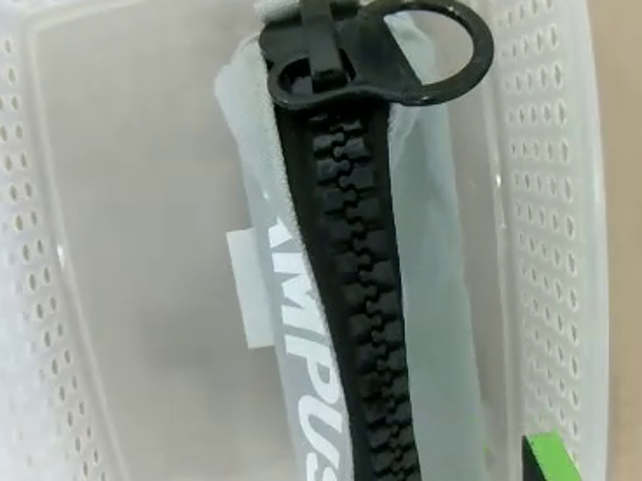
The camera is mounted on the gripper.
[request] Between the surface at (286, 150) and the surface at (503, 183), which is further from where the shot was taken?
[reply] surface at (503, 183)
[request] How far is the pouch at (358, 389) from me, looking through this camera in cm? Just the number.
[reply] 16.0
[request] How far is the surface at (269, 253) from where the picture was taken in cm? Just the number.
[reply] 23.9
[request] Compare the surface at (278, 4) with the surface at (218, 35): which one is closer to the camera?
[reply] surface at (278, 4)
[request] How far away from the viewer does the surface at (42, 440) sit in cm? Just the number.
[reply] 22.4
[request] Let me know whether the surface at (349, 394) is farther from the camera than 10 cm. True or false?
[reply] True.
